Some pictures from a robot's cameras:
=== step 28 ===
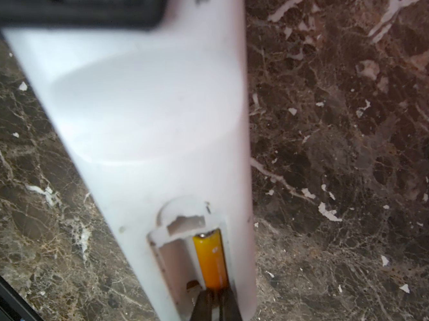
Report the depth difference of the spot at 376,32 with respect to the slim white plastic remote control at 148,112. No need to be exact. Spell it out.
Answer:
one hundred nine millimetres
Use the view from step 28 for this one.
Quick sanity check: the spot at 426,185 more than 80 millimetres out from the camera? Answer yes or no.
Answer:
yes
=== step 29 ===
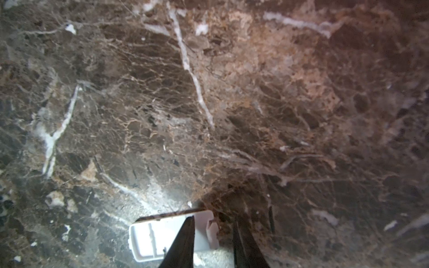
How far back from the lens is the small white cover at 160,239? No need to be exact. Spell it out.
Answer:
one hundred five millimetres
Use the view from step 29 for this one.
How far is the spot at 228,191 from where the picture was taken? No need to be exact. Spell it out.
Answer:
ninety-nine millimetres
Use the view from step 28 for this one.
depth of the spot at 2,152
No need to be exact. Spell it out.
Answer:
one hundred eighty millimetres
